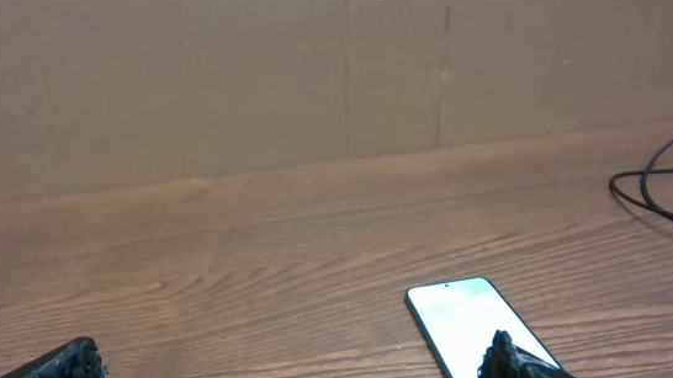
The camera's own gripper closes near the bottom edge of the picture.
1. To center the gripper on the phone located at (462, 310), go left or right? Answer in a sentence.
In this image, the phone located at (462, 310) sits on the gripper's right.
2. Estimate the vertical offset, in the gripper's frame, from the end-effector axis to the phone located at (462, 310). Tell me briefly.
The gripper should go 5.3 inches down.
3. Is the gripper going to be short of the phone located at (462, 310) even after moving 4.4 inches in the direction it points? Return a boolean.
true
